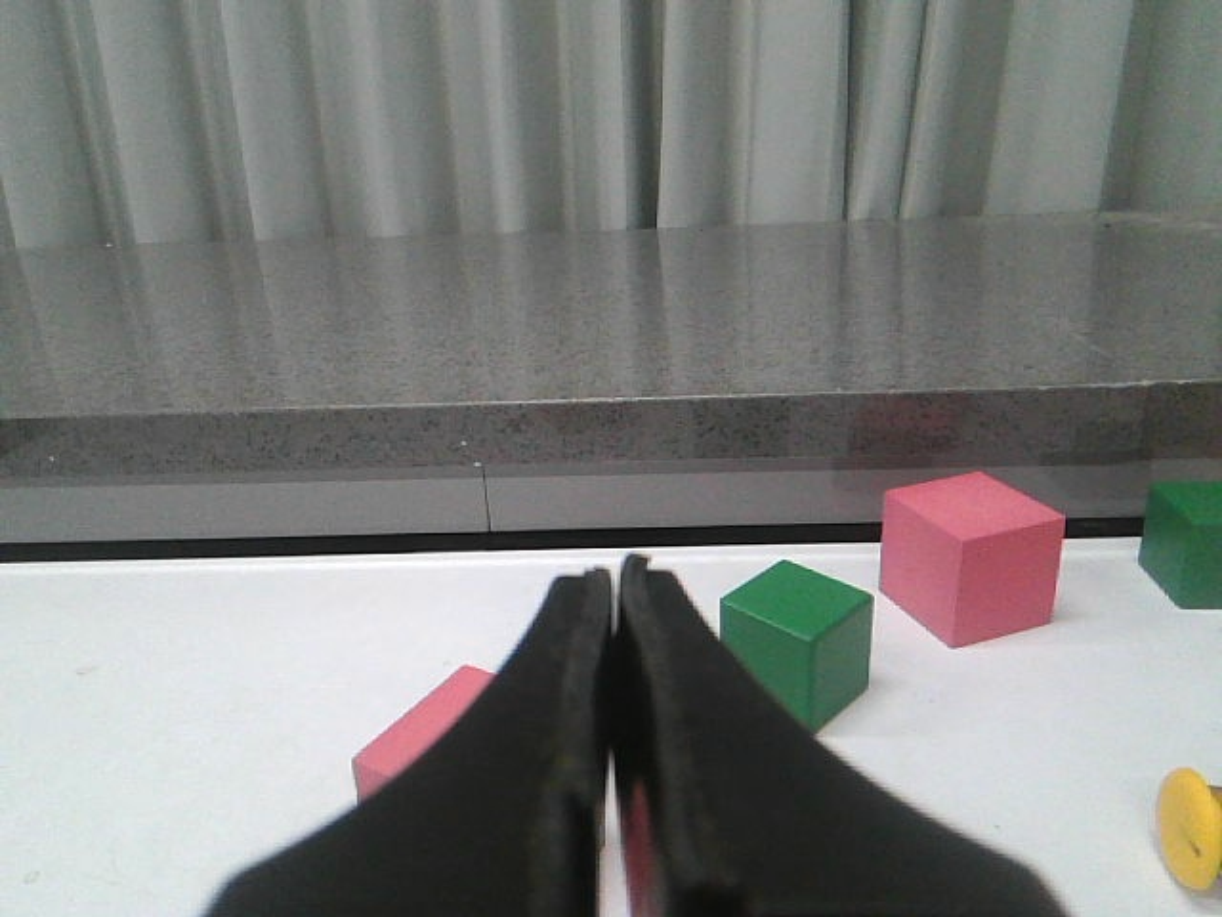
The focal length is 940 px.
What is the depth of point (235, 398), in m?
0.558
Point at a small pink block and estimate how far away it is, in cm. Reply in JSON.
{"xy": [969, 543], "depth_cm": 43.9}
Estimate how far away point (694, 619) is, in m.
0.098
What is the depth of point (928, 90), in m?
1.011
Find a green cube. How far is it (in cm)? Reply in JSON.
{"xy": [795, 625], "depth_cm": 39.6}
